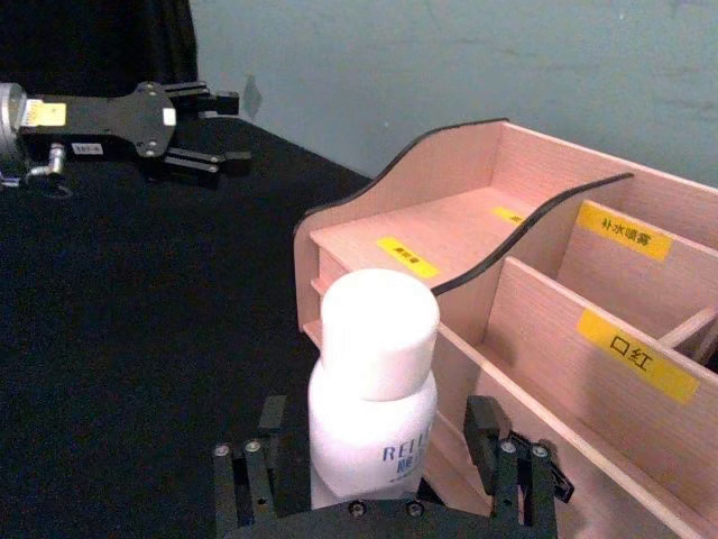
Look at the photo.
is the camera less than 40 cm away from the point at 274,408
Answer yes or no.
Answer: Yes.
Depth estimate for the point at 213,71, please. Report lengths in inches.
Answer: 33.7 in, roughly.
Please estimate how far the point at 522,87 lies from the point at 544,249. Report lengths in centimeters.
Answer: I'd say 21.5 cm.
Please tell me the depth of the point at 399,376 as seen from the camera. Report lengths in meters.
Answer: Around 0.126 m.
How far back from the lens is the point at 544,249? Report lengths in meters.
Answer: The point at 544,249 sits about 0.254 m away.
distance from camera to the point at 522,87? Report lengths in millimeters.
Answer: It's about 397 mm away.
